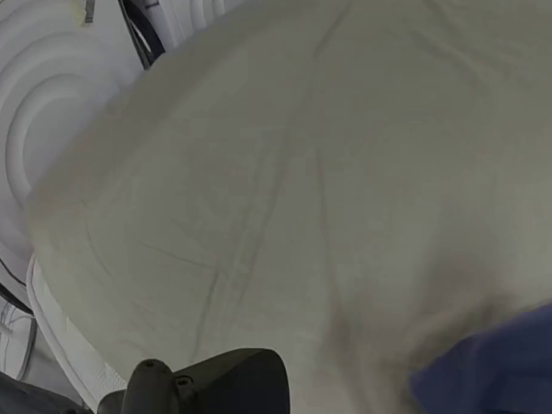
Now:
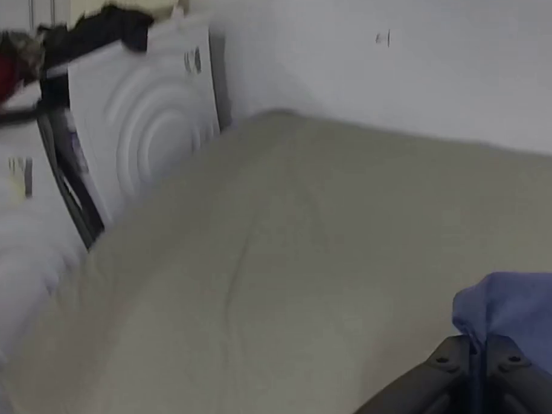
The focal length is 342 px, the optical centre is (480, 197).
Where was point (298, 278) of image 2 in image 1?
[407, 33]
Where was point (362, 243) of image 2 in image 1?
[477, 13]
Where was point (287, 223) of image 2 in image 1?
[389, 4]
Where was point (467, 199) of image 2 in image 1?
out of view
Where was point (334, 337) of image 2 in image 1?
[456, 71]
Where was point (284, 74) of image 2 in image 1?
out of view
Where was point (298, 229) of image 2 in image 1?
[402, 6]
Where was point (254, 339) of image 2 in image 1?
[351, 79]
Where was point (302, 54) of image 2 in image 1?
out of view
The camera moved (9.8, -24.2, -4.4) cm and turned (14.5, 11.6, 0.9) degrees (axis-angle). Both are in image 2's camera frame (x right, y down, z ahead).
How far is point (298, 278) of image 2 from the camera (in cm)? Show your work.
In image 1: (407, 33)
Lens distortion: too large to triangulate
Estimated depth ≈ 49.3 cm
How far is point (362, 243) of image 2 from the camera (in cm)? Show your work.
In image 1: (477, 13)
Lens distortion: too large to triangulate
Estimated depth ≈ 59.0 cm
